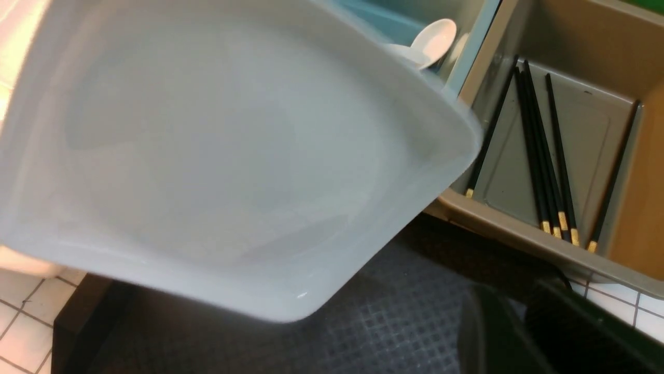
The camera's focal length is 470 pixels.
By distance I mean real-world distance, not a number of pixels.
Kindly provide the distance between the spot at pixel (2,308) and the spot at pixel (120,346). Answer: 12.0 centimeters
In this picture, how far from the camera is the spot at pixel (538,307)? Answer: 10.6 centimeters
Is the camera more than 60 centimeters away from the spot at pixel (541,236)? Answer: no
